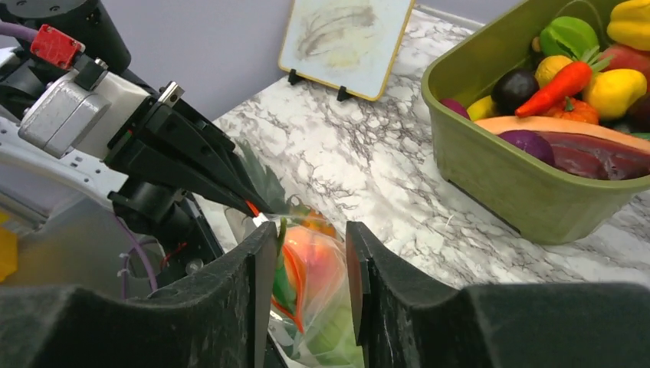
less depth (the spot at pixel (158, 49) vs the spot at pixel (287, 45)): the spot at pixel (158, 49)
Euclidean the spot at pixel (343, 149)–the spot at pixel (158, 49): 42 cm
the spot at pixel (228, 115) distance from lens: 77 cm
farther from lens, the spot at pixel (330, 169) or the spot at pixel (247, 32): the spot at pixel (247, 32)
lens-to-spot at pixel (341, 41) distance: 68 cm
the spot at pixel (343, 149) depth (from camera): 62 cm
